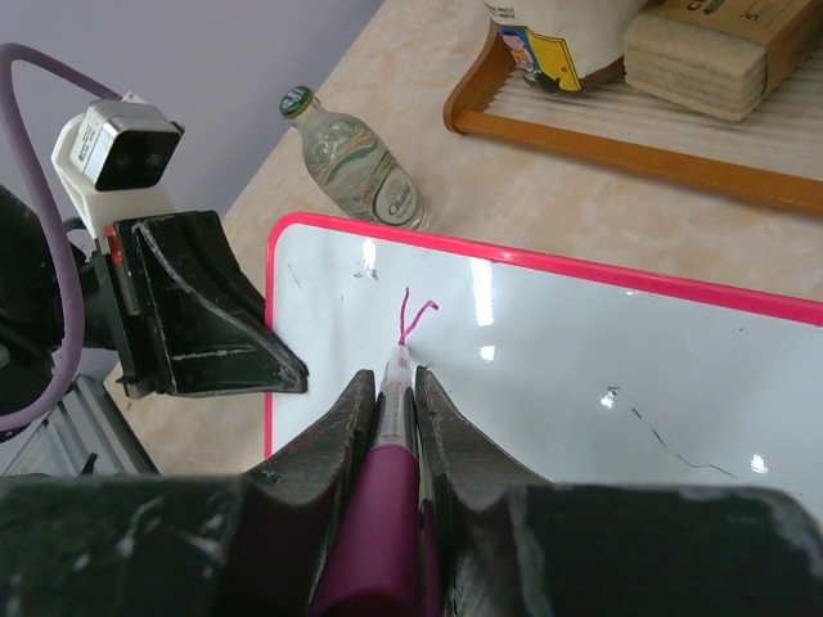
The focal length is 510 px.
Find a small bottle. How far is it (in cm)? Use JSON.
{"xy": [350, 161], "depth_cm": 39.9}
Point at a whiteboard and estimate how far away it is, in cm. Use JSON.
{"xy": [607, 373], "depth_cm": 16.7}
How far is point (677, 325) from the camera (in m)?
0.151
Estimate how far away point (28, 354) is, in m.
0.313
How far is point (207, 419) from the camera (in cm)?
51.1
